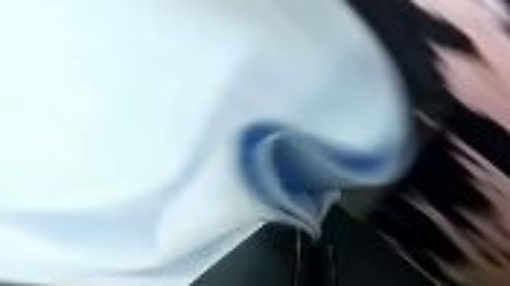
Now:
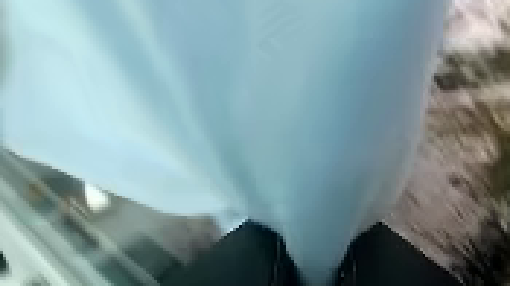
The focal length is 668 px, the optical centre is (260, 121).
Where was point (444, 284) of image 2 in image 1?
on the gripper
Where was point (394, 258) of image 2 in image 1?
on the gripper
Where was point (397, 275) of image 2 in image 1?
on the gripper
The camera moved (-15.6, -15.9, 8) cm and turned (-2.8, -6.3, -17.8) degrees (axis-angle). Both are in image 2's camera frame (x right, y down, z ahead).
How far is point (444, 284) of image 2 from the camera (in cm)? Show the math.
In image 1: it moves with the camera, so can't triangulate
Estimated depth ≈ 11.6 cm
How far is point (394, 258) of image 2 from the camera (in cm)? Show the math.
In image 1: it moves with the camera, so can't triangulate
Estimated depth ≈ 12.8 cm
